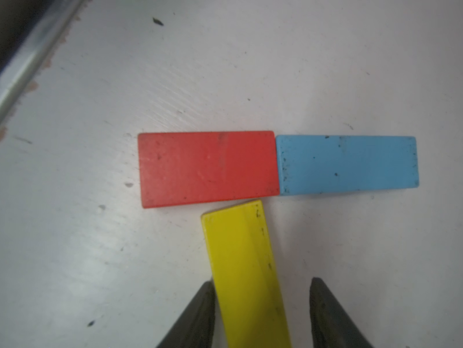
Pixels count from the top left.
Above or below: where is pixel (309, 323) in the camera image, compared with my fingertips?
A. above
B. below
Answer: B
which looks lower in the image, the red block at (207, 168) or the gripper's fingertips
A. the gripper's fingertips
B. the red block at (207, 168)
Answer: A
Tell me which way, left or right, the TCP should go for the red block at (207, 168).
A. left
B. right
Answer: A
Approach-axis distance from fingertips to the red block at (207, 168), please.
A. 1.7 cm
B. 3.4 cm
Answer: A
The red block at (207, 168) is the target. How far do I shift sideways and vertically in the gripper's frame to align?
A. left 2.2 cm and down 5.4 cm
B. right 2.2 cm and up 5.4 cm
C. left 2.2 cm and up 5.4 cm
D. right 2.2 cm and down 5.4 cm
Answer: C
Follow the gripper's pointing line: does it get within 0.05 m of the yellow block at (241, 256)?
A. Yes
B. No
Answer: A
